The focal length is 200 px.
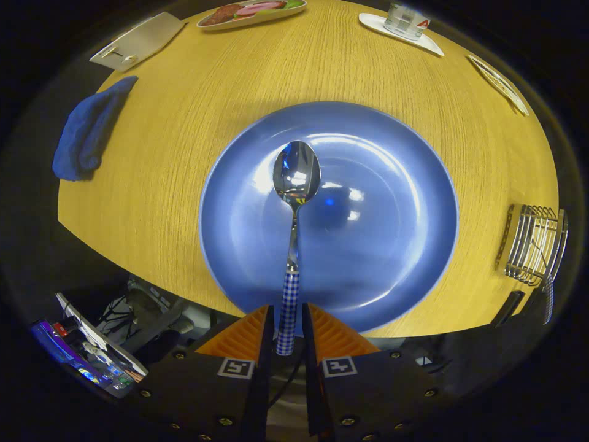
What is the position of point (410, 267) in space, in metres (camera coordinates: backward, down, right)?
(-0.150, 0.046, 0.102)

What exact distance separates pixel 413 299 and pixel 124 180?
0.357 metres

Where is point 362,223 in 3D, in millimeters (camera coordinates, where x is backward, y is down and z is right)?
(-158, 2, 56)

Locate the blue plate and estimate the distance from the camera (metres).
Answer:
[403, 245], 0.154 metres

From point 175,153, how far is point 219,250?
0.129 m

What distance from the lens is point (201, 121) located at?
6.53 inches

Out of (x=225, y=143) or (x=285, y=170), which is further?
(x=225, y=143)

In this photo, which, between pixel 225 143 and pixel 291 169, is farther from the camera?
pixel 225 143

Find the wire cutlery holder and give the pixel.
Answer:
[534,245]

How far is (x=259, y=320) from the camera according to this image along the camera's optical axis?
113 mm

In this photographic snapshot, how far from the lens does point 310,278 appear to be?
0.540ft

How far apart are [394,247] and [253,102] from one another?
0.653 feet

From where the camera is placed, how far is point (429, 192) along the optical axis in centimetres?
14.1

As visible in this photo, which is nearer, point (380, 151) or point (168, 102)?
point (380, 151)

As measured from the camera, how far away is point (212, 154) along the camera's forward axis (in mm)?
167

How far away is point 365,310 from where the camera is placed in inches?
6.02

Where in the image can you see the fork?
(548,301)

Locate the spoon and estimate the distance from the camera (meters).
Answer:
[295, 203], 0.149 meters

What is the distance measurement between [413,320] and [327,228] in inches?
6.28

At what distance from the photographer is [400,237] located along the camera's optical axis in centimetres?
15.4

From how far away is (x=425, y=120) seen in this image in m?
0.145
